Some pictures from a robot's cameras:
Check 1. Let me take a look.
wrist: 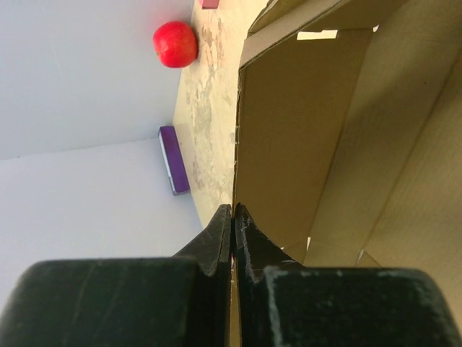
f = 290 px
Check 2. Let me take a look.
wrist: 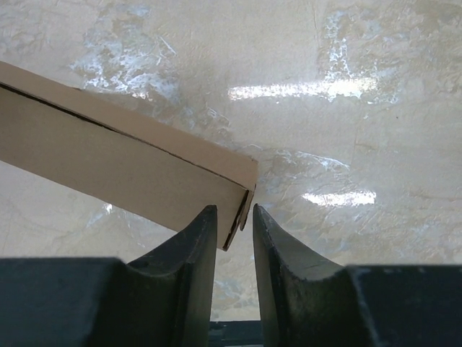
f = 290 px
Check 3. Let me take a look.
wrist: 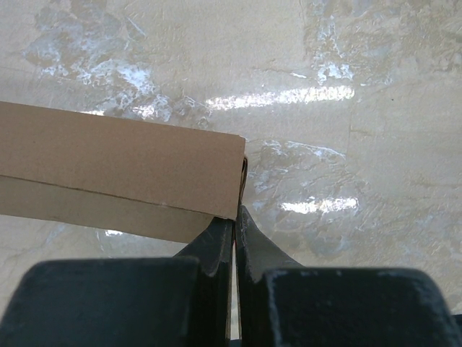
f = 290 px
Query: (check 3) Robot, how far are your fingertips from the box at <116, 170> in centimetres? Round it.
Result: 6 cm
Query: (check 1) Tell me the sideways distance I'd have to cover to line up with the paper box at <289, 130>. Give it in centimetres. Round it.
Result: Right by 3 cm
